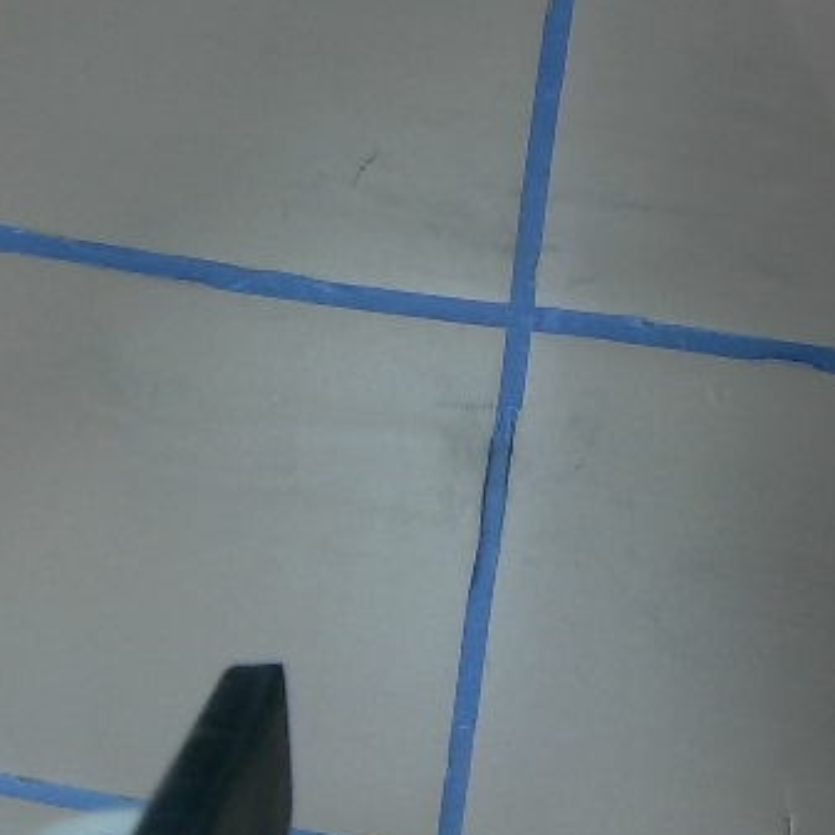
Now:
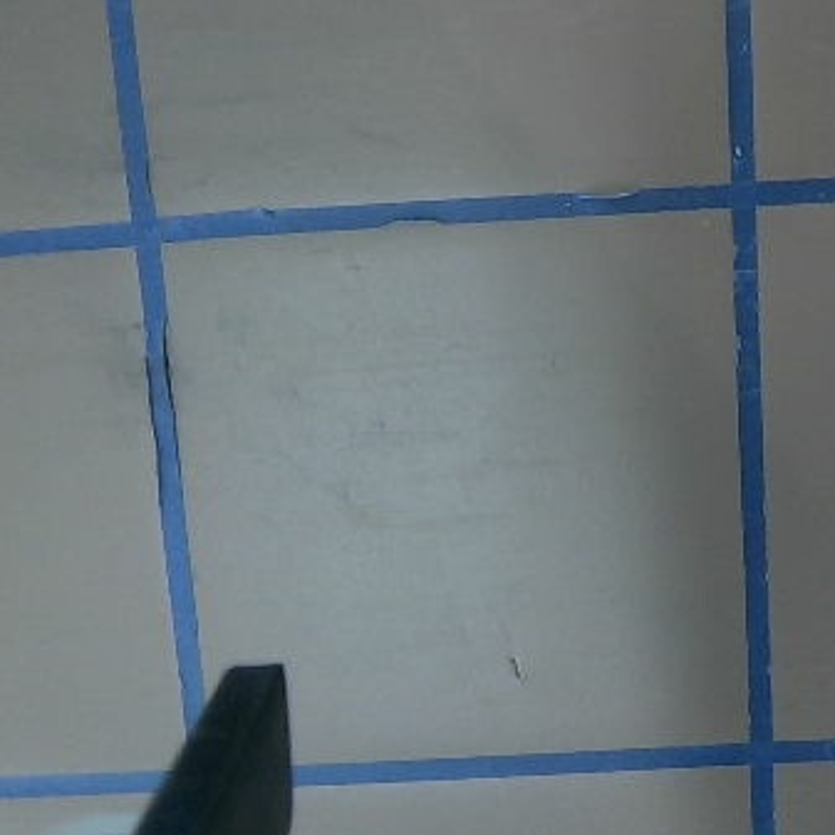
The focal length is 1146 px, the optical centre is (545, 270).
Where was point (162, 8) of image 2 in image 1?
[590, 104]
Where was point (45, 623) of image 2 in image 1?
[327, 677]
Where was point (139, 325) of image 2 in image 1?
[492, 407]
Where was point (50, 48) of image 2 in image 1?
[471, 121]
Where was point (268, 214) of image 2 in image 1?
[646, 325]
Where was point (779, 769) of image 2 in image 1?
out of view
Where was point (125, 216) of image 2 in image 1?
[503, 298]
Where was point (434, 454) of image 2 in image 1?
[756, 597]
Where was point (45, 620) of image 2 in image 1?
[328, 675]
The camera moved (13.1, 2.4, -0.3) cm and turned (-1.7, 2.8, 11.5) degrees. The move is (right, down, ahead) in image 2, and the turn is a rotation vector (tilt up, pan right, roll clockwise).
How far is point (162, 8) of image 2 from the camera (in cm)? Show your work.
In image 1: (590, 104)
Lens distortion: small
Corrected for the turn = (590, 104) rotated by (1.7, -2.8, -11.5) degrees = (497, 69)
Disparity in x = 497 - 162 = 335 px
Pixels from centre = 497 - 545 = -48 px
Depth = (focal length * move right - pixels from centre * move ahead) / disparity = (1146 * 13.1 - (-48) * (-0.3)) / 335 = (15012.6 - 14.4) / 335 = 14998.2 / 335 = 44.8 cm
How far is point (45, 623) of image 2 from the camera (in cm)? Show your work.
In image 1: (327, 677)
Lens distortion: small
Corrected for the turn = (327, 677) rotated by (1.7, -2.8, -11.5) degrees = (354, 683)
Disparity in x = 354 - 45 = 309 px
Pixels from centre = 354 - 545 = -191 px
Depth = (focal length * move right - pixels from centre * move ahead) / disparity = (1146 * 13.1 - (-191) * (-0.3)) / 309 = (15012.6 - 57.3) / 309 = 14955.3 / 309 = 48.4 cm
